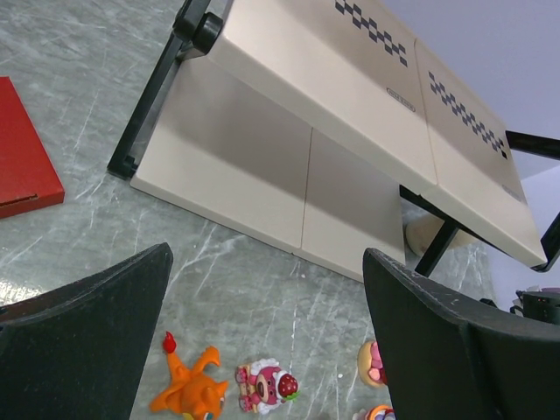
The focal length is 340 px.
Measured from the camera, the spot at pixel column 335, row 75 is 0.285 m away.
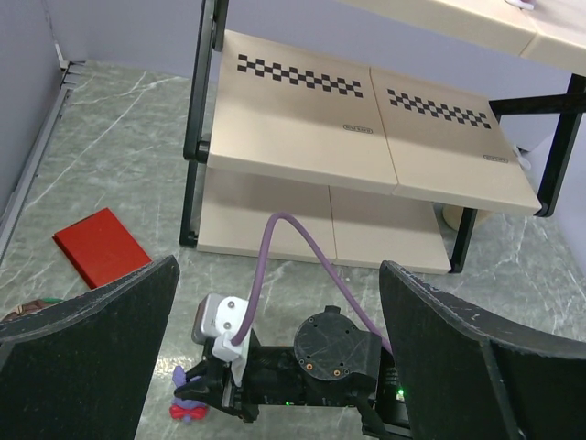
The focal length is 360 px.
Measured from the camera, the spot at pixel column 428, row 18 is 0.264 m away.
